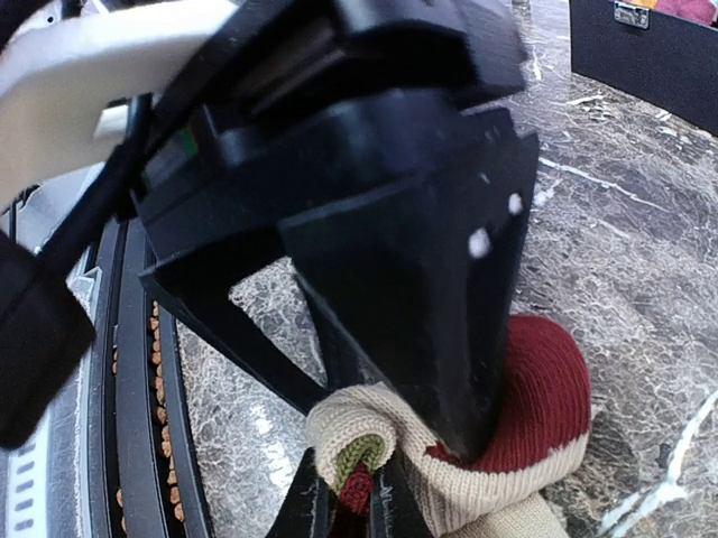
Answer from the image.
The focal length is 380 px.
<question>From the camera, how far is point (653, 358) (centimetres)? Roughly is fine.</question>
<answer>11 cm or so.</answer>
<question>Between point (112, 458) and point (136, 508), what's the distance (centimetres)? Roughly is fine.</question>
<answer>3 cm</answer>
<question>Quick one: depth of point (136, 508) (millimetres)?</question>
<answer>Maybe 115 mm.</answer>
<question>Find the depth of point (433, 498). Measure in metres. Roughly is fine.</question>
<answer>That's 0.08 m.</answer>
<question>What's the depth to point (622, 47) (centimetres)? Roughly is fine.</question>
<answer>21 cm.</answer>
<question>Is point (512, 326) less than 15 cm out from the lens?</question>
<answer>yes</answer>
